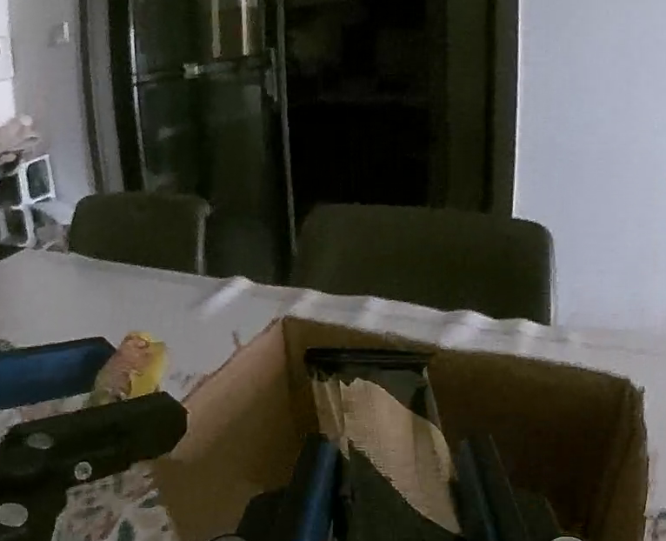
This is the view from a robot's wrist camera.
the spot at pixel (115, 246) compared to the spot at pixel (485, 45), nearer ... spot at pixel (115, 246)
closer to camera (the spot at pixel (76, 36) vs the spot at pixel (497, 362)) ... spot at pixel (497, 362)
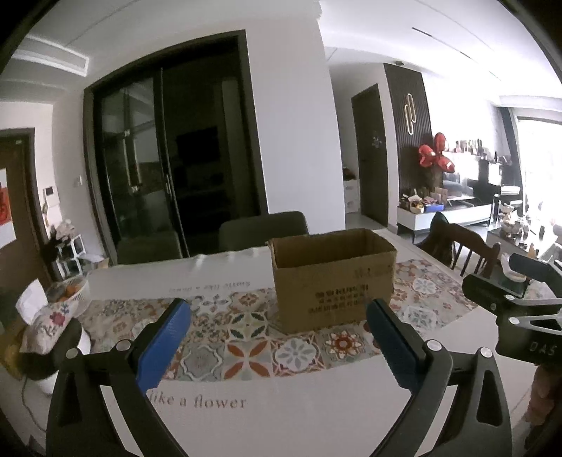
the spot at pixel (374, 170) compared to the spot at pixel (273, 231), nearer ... spot at pixel (273, 231)
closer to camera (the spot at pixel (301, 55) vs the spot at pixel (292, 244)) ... spot at pixel (292, 244)
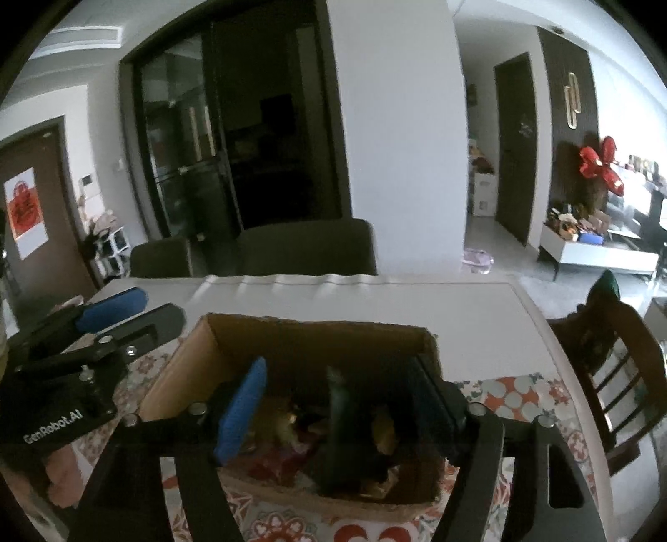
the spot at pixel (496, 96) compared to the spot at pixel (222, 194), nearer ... spot at pixel (222, 194)
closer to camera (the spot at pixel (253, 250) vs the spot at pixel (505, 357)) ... spot at pixel (505, 357)
